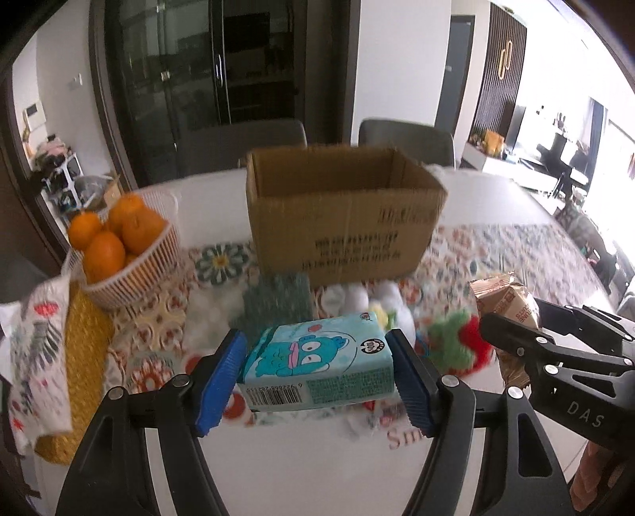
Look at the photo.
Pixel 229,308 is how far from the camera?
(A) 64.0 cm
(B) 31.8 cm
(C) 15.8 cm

(B) 31.8 cm

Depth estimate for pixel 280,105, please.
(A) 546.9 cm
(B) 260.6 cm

(B) 260.6 cm

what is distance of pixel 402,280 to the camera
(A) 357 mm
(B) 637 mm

(A) 357 mm

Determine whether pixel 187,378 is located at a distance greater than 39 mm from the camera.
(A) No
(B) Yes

(B) Yes

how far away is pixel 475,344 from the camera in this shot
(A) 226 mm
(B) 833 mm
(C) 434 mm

(A) 226 mm

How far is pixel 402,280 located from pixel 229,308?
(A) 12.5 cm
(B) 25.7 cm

(B) 25.7 cm

